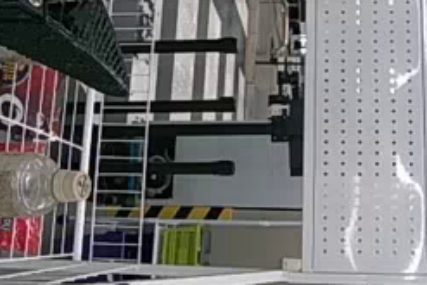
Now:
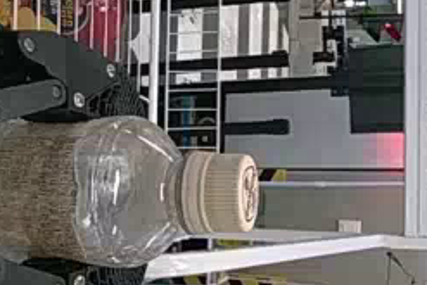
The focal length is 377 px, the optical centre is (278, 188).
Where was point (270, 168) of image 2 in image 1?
[217, 206]
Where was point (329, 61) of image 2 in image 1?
[284, 103]
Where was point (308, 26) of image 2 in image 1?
[264, 71]
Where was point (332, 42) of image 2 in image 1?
[287, 86]
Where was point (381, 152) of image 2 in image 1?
hidden
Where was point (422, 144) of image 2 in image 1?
[316, 193]
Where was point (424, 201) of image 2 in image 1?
[318, 241]
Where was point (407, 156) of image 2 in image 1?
[304, 203]
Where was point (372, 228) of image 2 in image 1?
hidden
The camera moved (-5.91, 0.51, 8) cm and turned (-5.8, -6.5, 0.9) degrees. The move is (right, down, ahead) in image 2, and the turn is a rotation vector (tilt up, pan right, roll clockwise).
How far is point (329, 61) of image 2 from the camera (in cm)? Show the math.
Match in image 1: (284, 103)
Lens distortion: small
With the camera's turn undone = (284, 103) rotated by (5.8, 6.5, -0.9) degrees = (326, 60)
Shift in x = 326 - 329 = -3 px, too small to triangulate
Depth ≈ 846.0 cm
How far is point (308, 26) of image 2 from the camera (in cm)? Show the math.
Match in image 1: (264, 71)
Lens distortion: small
With the camera's turn undone = (264, 71) rotated by (5.8, 6.5, -0.9) degrees = (305, 27)
Shift in x = 305 - 308 = -3 px, too small to triangulate
Depth ≈ 726.7 cm
